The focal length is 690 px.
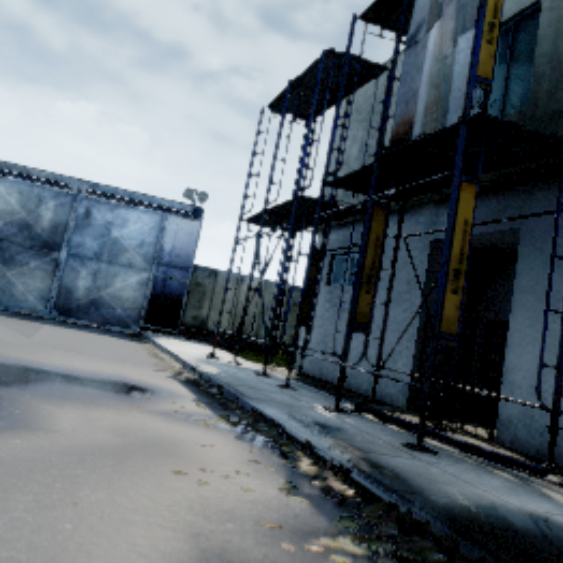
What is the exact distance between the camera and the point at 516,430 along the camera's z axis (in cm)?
1245

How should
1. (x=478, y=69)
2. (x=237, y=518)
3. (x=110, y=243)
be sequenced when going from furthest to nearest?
(x=110, y=243), (x=478, y=69), (x=237, y=518)

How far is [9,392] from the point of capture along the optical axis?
28.7ft

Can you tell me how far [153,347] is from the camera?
23.7 metres

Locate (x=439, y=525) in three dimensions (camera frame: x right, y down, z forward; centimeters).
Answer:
(118, 179, 554)

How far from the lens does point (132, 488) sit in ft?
18.1

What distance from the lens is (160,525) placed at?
4.77 metres

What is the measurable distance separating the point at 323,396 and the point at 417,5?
8.35 m

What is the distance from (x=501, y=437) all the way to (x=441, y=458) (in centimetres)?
400

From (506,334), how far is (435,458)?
491 cm

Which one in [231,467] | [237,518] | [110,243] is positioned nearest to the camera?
[237,518]

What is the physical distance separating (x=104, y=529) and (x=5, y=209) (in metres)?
28.2

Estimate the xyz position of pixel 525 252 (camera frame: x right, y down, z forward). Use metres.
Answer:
(4.52, -0.63, 13.00)

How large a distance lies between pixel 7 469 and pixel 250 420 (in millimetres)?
5490

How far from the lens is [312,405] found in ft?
42.4

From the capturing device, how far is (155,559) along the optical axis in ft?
13.6

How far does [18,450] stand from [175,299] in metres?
26.1

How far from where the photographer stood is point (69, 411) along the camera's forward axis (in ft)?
27.2

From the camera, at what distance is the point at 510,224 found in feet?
44.6

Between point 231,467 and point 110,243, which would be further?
point 110,243

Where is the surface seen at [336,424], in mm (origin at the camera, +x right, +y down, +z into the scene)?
(795, 2050, 10692)

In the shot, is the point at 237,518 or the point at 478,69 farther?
the point at 478,69

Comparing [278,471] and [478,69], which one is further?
[478,69]
